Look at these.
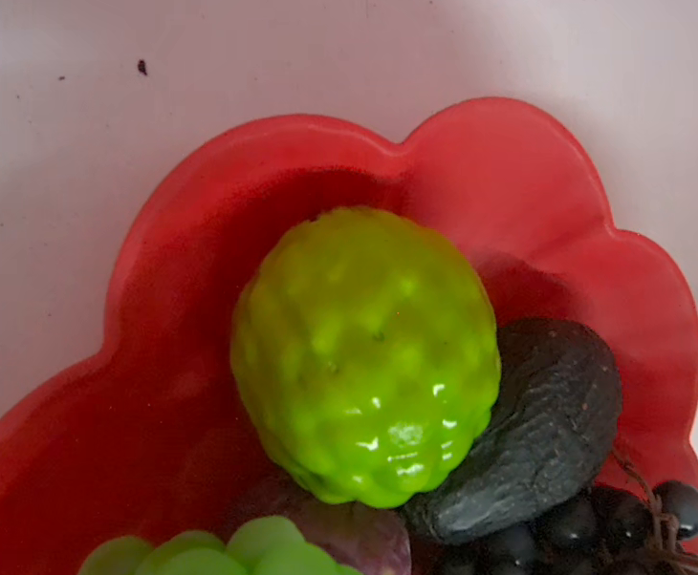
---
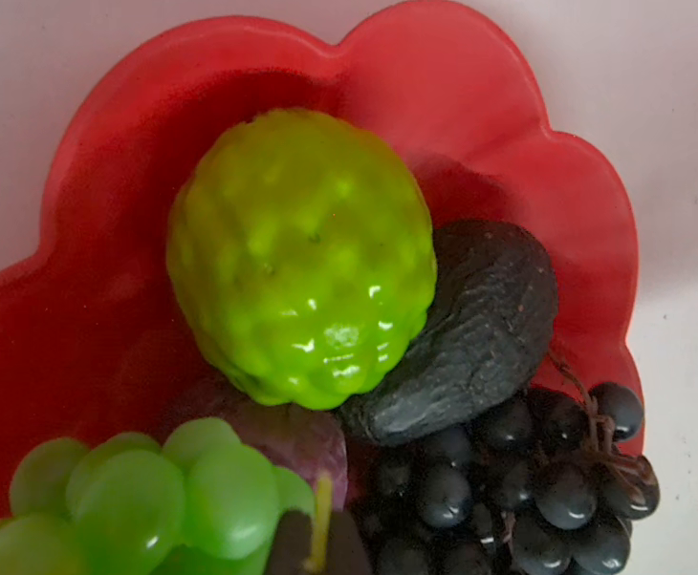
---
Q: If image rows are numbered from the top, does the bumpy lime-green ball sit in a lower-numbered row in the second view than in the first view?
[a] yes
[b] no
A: a
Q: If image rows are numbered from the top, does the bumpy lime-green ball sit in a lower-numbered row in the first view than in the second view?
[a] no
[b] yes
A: a
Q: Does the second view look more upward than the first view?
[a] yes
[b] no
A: b
